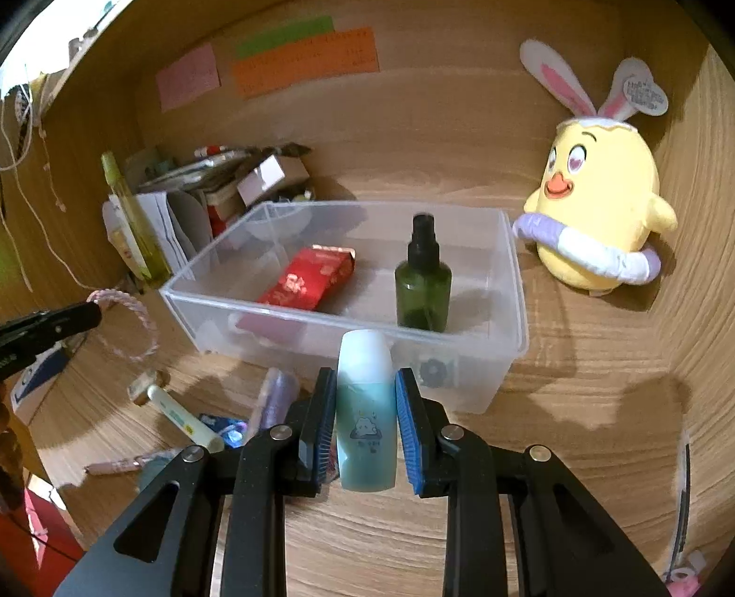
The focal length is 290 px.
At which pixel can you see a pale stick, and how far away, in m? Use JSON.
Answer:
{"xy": [180, 416], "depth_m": 0.165}

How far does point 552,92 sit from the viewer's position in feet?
0.706

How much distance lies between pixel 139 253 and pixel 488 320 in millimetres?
442

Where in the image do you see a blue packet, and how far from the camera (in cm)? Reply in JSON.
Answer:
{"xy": [222, 424], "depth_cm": 17.6}

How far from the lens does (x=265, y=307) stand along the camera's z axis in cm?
16.5

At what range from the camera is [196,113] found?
0.345m

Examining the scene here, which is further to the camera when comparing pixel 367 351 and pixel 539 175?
pixel 539 175

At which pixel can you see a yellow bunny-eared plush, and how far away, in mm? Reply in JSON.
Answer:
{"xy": [598, 214], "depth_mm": 176}

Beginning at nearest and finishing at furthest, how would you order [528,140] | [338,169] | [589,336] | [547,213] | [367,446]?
[367,446] < [589,336] < [547,213] < [528,140] < [338,169]

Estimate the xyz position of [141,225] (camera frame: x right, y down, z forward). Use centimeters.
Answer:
(-31.3, -10.5, 30.6)

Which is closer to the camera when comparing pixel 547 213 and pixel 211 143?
pixel 547 213

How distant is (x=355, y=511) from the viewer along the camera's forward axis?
134 mm

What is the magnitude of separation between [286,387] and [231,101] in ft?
1.353

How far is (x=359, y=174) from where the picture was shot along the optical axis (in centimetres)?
37.1

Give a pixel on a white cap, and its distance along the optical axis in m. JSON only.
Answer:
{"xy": [365, 358], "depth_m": 0.113}

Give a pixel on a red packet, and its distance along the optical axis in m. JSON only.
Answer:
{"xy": [310, 277], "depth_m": 0.268}

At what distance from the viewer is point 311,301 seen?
251 millimetres

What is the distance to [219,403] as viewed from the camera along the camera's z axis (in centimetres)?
20.0

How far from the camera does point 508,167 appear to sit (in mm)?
309

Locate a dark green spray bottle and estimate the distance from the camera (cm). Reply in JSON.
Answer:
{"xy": [424, 283], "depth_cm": 19.7}

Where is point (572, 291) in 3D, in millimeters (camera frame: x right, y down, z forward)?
(214, -9, 249)

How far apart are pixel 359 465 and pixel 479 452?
0.047 meters

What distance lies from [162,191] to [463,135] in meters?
0.375
